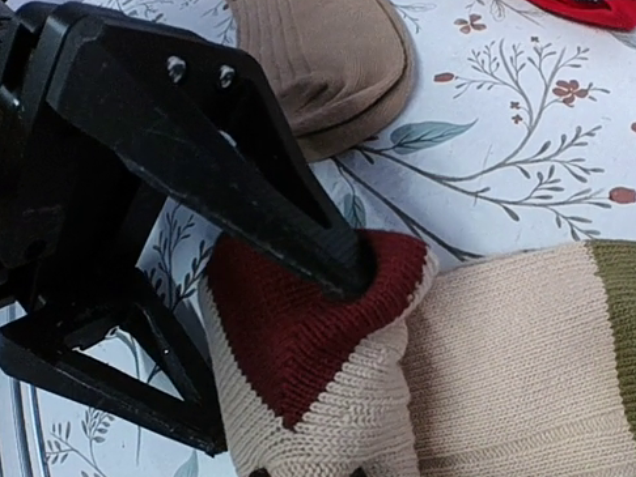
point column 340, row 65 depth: 18 centimetres
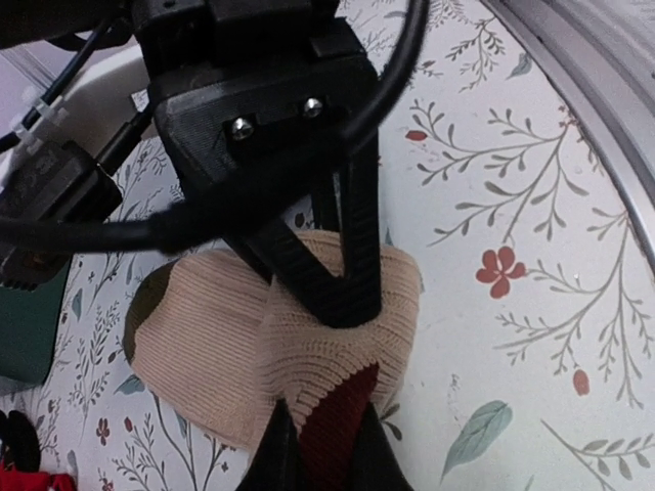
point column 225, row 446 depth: 13 centimetres
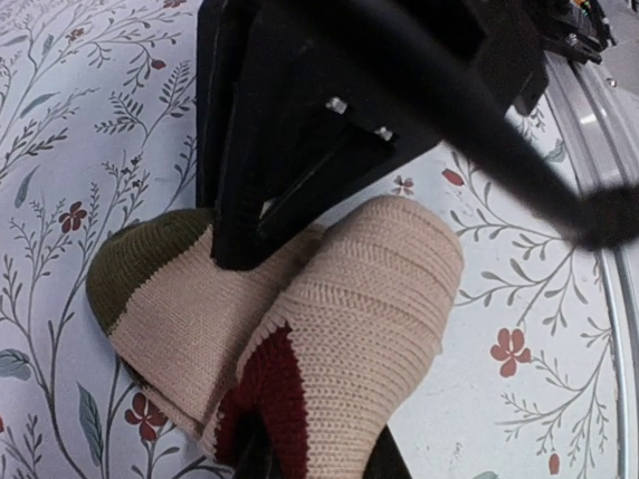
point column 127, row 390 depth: 11 centimetres
